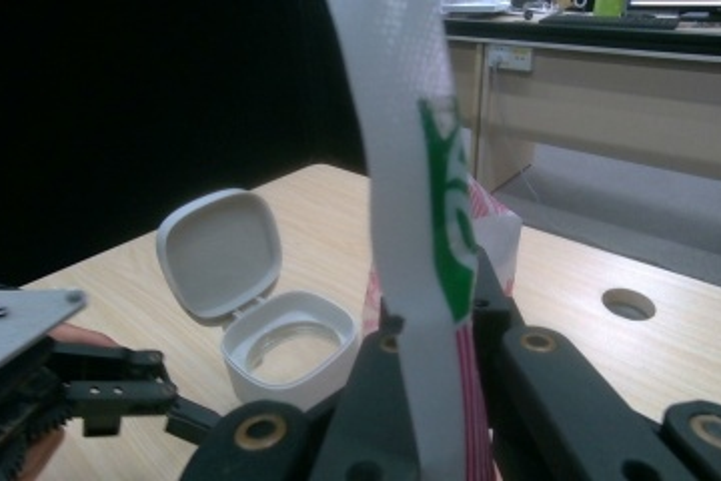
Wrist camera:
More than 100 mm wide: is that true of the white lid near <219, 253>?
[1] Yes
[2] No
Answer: [2] No
